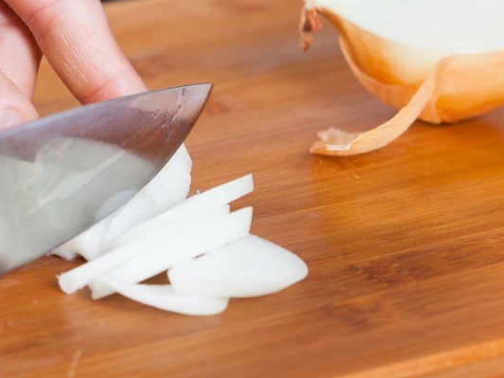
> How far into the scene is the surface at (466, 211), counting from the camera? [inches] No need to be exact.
17
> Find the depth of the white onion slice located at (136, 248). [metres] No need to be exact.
0.40
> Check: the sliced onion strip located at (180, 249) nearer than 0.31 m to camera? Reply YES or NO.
NO
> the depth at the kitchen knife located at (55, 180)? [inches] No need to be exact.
16
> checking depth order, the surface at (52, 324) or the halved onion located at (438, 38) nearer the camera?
surface at (52, 324)
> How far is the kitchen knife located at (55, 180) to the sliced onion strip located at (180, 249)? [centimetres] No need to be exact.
4
